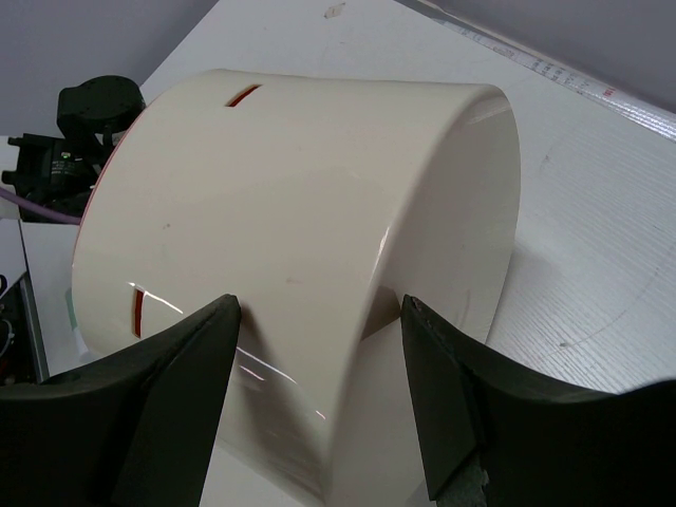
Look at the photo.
Question: Can you tell how much farther the camera is from the spot at pixel (239,331) than from the spot at pixel (188,481) in centimetres? Digits only.
Answer: 5.3

Question: At what distance from the camera does the spot at pixel (332,318) appear in centimetres? Digits only.
Answer: 13.5

Question: Give me the range from the camera to the spot at pixel (387,429). Use centimetres. Digits only.
Answer: 16.7

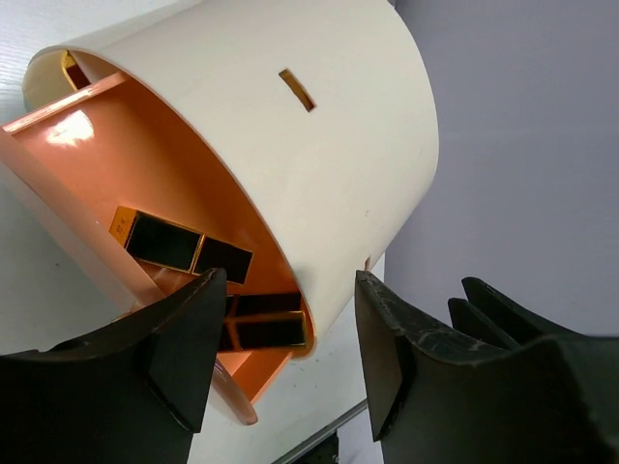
Question: Can you tell how much farther the camera is from the spot at pixel (246,66) than from the spot at pixel (102,375) in centimetres? Digits only.
Answer: 10.6

Question: At what distance from the camera does the spot at pixel (514,258) appear in centimetres? Digits only.
Answer: 59.9

Question: Give me the range from the camera to the spot at pixel (132,444). Use centimetres. Digits only.
Answer: 7.5

